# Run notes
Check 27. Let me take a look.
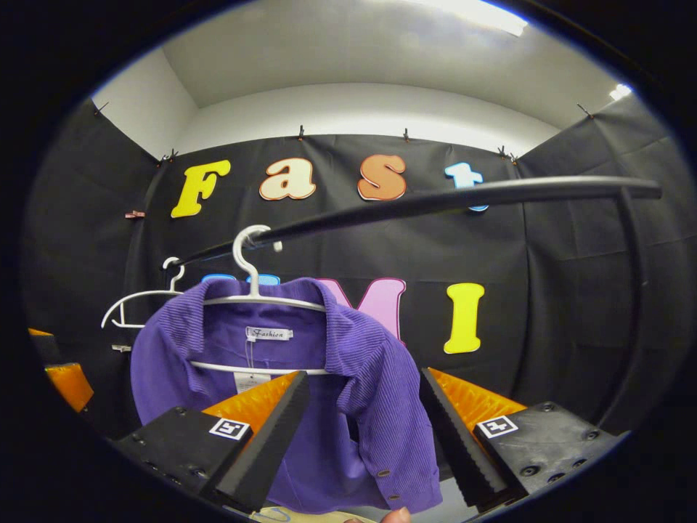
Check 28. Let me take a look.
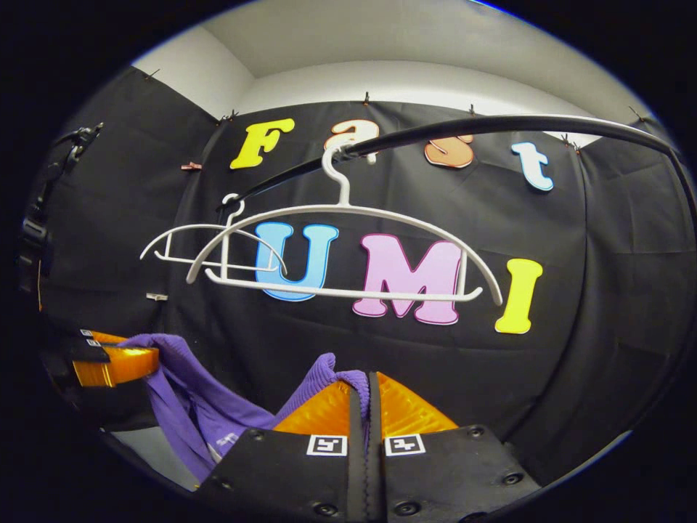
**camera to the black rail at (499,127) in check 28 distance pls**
around 0.119 meters

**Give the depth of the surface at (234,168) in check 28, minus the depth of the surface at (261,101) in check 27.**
-0.478 meters

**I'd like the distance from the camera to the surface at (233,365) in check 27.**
around 0.226 meters

